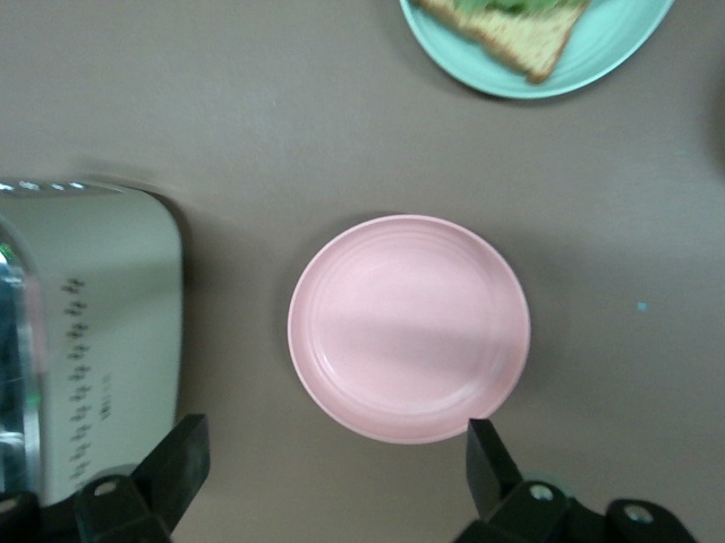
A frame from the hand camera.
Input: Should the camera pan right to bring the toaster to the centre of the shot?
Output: No
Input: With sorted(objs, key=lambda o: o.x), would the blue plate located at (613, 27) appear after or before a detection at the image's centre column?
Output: After
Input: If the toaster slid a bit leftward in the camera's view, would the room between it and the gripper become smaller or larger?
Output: Larger
